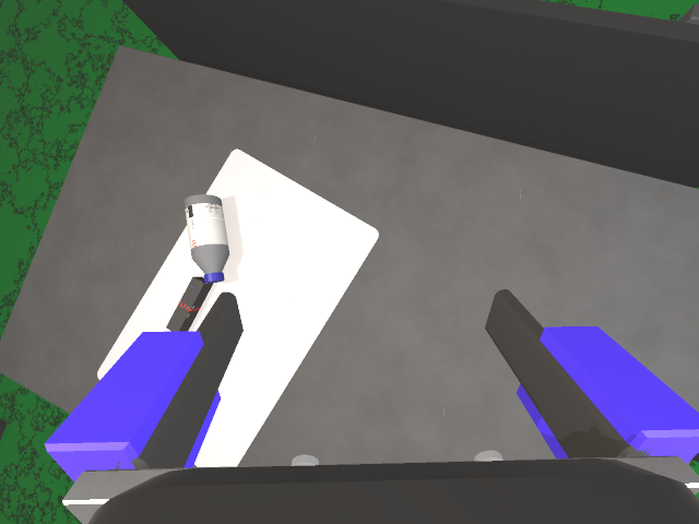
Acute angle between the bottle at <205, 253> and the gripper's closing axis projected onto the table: 79 deg
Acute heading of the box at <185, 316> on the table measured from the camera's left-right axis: 62 deg
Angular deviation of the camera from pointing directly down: 11 deg
